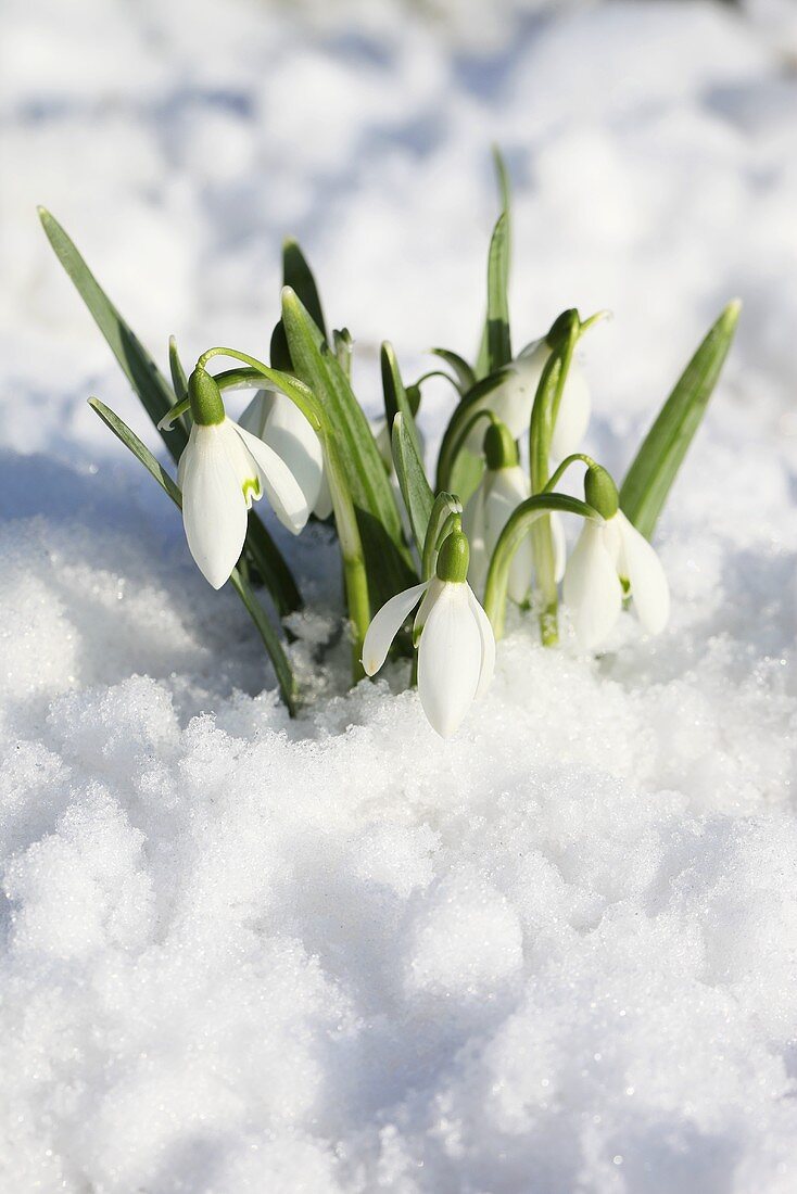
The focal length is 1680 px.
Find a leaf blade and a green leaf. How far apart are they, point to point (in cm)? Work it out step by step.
Leaf blade: pixel (235, 576), depth ≈ 23.4 cm
Green leaf: pixel (162, 402), depth ≈ 24.8 cm
Offset in the image plane ≈ 2.9 cm
Depth offset = 24.8 − 23.4 = 1.4 cm
Distance = √(offset in the image plane² + depth offset²) = √(2.9² + 1.4²) = 3.2 cm
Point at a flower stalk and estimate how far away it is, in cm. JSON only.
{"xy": [543, 468], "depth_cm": 24.5}
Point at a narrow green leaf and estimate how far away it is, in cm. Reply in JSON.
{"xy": [354, 454], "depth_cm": 23.8}
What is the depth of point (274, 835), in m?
0.22
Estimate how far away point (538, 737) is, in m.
0.25
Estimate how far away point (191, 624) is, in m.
0.27
